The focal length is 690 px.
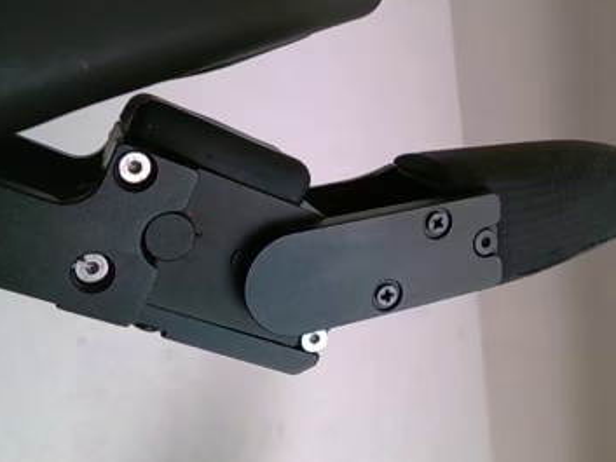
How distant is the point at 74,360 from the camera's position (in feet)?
0.599

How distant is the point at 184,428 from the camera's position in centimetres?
22.9

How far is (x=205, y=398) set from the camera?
238mm

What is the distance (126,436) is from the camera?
0.669ft

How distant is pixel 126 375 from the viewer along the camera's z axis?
202mm

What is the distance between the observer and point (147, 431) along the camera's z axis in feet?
0.697

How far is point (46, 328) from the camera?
6.83 inches
